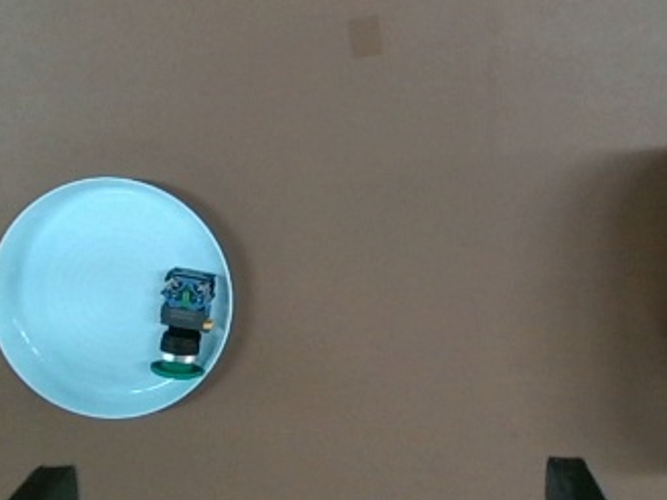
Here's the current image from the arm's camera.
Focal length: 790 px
Question: Could you estimate how far the spot at pixel [619, 474] is from the camera?
Answer: Maybe 62.8 centimetres.

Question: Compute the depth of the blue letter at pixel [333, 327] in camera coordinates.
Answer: I can't spot any blue letter.

Question: So how far away from us is the spot at pixel [430, 358] in this picture?
Answer: It's roughly 62.0 centimetres from the lens.

Question: Depth to the light blue plate at pixel [76, 311], please.
Answer: Around 62.3 centimetres.

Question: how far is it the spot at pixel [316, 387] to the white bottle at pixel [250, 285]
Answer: I can't answer that: there isn't a white bottle in the photo.

